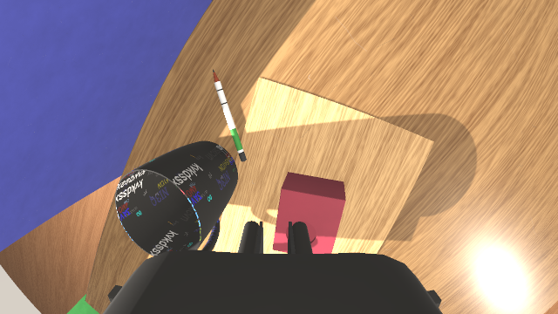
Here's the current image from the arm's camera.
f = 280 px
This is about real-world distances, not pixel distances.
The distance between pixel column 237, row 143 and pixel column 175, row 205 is 10.8 centimeters.
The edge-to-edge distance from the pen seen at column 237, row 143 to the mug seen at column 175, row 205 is 0.9 centimeters.
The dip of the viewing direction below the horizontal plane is 70 degrees.
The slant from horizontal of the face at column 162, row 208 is 87 degrees.
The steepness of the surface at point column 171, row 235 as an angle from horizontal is 89 degrees.
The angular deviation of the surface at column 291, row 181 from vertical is 0 degrees.
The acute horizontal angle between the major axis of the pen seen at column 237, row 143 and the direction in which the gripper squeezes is 71 degrees.
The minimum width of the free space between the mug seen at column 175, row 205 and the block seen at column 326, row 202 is 5.4 centimeters.
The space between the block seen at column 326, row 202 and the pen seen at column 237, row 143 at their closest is 5.0 centimeters.
